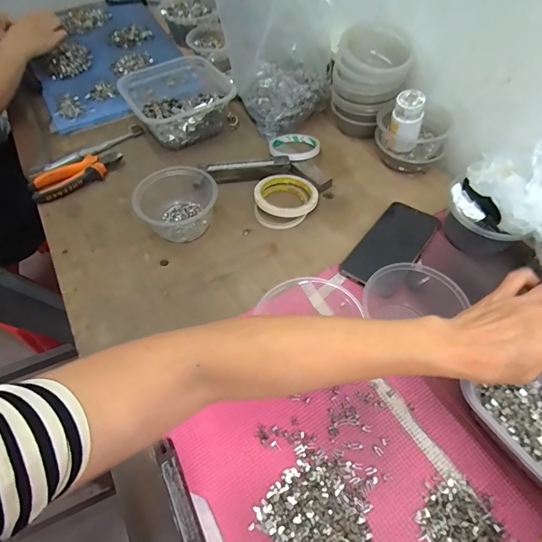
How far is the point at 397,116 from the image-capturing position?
54.0 cm

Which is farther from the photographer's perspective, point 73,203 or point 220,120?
point 220,120

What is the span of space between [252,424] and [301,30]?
59.9 centimetres

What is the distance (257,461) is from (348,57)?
583mm

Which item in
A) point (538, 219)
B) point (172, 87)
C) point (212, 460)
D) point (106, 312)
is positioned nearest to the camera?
point (212, 460)

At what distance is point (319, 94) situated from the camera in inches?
26.15

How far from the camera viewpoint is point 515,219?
41.8cm

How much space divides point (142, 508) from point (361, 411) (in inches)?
9.42

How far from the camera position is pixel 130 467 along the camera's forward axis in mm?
375

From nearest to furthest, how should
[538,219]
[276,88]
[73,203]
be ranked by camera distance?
[538,219]
[73,203]
[276,88]

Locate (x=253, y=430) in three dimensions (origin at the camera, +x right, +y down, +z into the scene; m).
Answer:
(-0.018, 0.166, 0.388)

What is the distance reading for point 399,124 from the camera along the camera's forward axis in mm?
550

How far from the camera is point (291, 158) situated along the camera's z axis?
1.992 feet

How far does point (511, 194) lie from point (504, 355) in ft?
0.709

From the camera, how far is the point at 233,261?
0.522 metres

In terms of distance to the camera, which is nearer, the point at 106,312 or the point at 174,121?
the point at 106,312

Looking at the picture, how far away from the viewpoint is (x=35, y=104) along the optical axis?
737 mm

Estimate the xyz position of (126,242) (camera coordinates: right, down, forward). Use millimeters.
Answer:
(-215, -42, 550)

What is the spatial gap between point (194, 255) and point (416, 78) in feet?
1.451

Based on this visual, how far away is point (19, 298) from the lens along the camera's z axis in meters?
0.718

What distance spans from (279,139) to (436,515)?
0.574 meters

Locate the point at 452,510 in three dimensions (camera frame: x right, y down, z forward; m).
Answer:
(0.165, 0.219, 0.339)

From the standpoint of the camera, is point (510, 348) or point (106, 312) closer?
point (510, 348)
